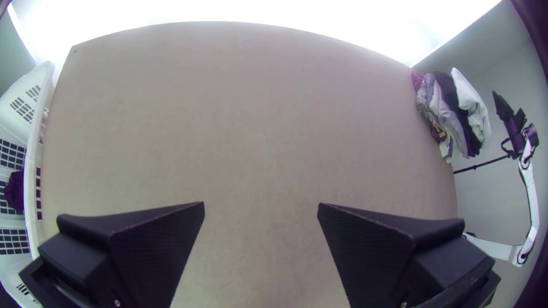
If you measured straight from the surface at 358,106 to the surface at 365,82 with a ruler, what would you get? Looks like 9.8 centimeters.
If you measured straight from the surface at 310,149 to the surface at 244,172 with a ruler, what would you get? Looks like 12.0 centimeters.
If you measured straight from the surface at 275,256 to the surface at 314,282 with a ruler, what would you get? Looks like 8.8 centimeters.
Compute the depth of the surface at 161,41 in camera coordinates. Its depth is about 29.4 centimeters.
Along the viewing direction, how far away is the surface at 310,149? Close to 32.1 centimeters.
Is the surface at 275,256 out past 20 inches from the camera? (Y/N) N.
